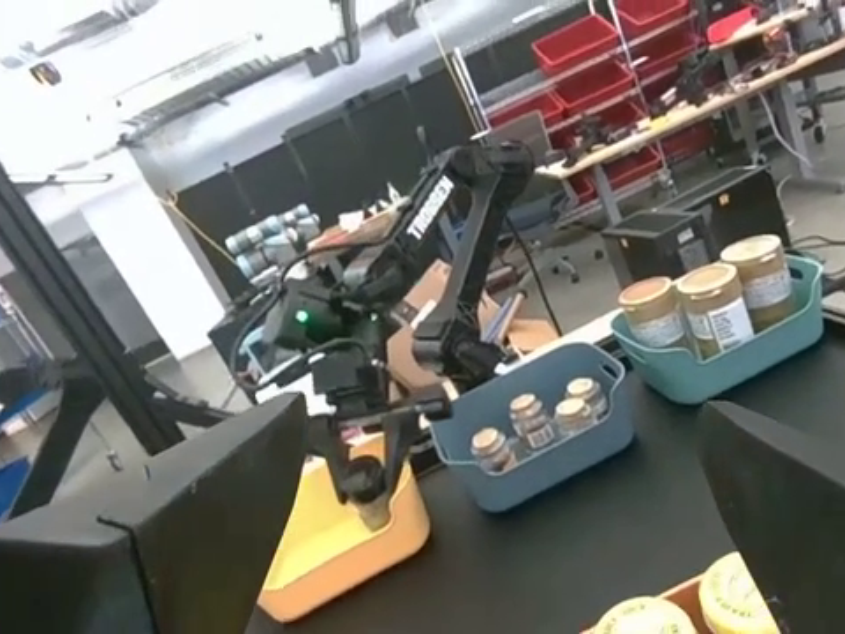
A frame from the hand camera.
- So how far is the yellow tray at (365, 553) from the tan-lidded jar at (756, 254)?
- 499 millimeters.
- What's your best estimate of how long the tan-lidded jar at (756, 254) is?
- 93 millimeters.
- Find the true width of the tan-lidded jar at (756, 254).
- 49 millimeters.
